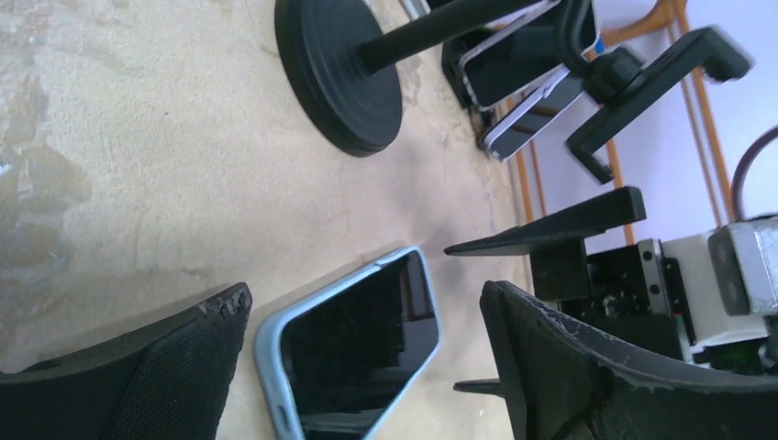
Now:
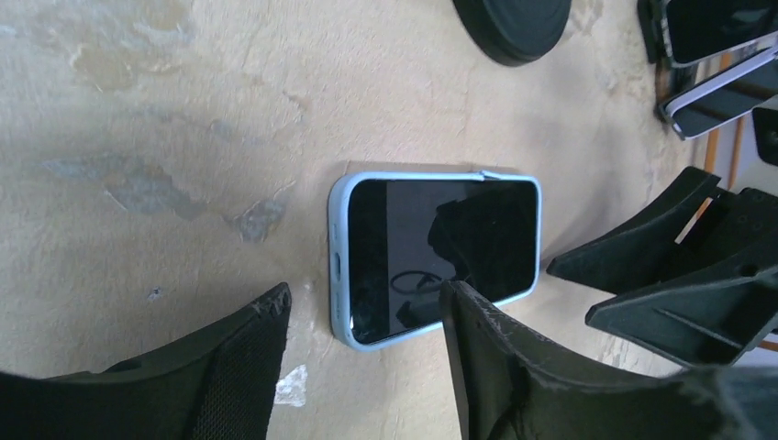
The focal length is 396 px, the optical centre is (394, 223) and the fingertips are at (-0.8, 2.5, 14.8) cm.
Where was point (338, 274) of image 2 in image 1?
[285, 426]
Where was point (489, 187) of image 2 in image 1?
[386, 270]
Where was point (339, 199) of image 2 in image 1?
[269, 354]
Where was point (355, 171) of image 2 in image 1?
[269, 313]
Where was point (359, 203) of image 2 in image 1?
[286, 346]
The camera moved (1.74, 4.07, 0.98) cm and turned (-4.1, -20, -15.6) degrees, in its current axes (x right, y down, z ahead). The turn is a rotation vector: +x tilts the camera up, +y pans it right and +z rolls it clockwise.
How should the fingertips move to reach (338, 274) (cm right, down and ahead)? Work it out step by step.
Same point in image 1: (285, 426)
Lens distortion: small
Without the rotation = (285, 426) rotated by (4.1, 20, 15.6) degrees = (383, 367)
Disparity in y = 367 - 274 = 93 px
Pixels from centre = 367 - 223 = 144 px
Depth = (focal length × move down - pixels from centre × move ahead) / disparity = (396 × 4.07 - 144 × 0.98) / 93 = (1611.72 - 141.12) / 93 = 1470.6 / 93 = 15.8 cm
Right of the camera = (x - centre x) × depth / focal length = (338 - 394) × 15.8 / 396 = -2.2 cm
Down from the camera = (y - centre y) × depth / focal length = (274 - 223) × 15.8 / 396 = 2.0 cm
From the fingertips = (right, down, depth) - fingertips = (-2.2, 2.0, 15.8) - (-0.8, 2.5, 14.8) = (-1.4, -0.5, 1.0) cm
Is that point where the fingertips would close? maybe
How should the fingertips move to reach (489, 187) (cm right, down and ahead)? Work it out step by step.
Same point in image 1: (386, 270)
Lens distortion: small
Without the rotation = (386, 270) rotated by (4.1, 20, 15.6) degrees = (518, 259)
Disparity in y = 259 - 187 = 72 px
Pixels from centre = 259 - 223 = 36 px
Depth = (focal length × move down - pixels from centre × move ahead) / disparity = (396 × 4.07 - 36 × 0.98) / 72 = (1611.72 - 35.28) / 72 = 1576.44 / 72 = 21.9 cm
Right of the camera = (x - centre x) × depth / focal length = (489 - 394) × 21.9 / 396 = 5.3 cm
Down from the camera = (y - centre y) × depth / focal length = (187 - 223) × 21.9 / 396 = -2.0 cm
From the fingertips = (right, down, depth) - fingertips = (5.3, -2.0, 21.9) - (-0.8, 2.5, 14.8) = (6.1, -4.5, 7.1) cm
Is that point where the fingertips would close? no
